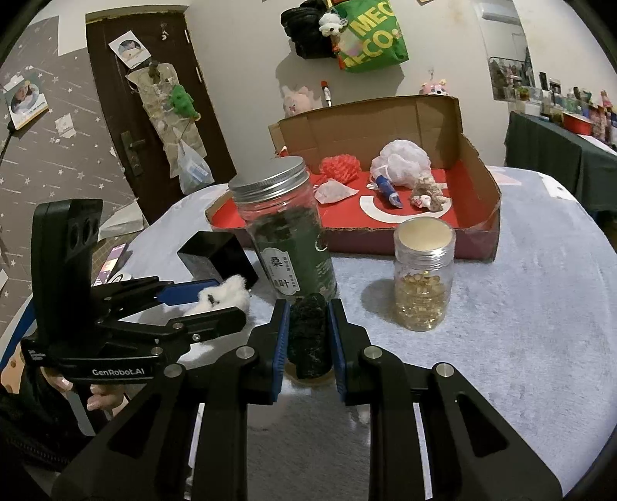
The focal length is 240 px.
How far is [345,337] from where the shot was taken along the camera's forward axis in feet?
0.288

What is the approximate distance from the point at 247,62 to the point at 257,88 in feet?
0.651

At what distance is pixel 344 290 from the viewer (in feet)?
0.709

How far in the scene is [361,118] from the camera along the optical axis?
0.383 m

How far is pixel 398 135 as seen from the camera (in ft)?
1.221

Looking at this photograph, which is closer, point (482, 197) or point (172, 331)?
point (172, 331)

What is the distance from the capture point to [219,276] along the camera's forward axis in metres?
0.224

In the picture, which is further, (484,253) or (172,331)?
(484,253)

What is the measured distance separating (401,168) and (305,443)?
0.349 metres

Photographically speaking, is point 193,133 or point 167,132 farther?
point 193,133

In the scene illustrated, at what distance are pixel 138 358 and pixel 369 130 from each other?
452 millimetres

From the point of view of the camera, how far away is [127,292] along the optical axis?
0.510 feet

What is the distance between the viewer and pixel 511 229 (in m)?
0.204

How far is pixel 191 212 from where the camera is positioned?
54.0 centimetres

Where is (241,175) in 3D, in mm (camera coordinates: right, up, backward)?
(-48, 53, -167)

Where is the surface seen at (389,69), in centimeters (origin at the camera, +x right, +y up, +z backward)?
(41.8, 89.2, -90.3)

